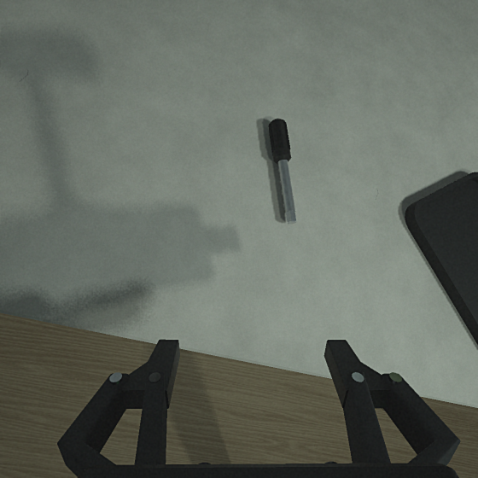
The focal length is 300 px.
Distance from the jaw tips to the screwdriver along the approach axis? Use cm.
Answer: 16.8
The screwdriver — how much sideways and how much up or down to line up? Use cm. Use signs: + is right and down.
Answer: [3.5, -5.8]
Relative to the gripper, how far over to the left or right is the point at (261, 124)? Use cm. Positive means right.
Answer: 1.9
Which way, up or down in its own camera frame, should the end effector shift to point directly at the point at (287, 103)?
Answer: up
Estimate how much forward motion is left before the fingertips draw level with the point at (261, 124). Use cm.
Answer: 20.5
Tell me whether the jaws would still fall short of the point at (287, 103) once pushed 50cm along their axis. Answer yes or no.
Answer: no
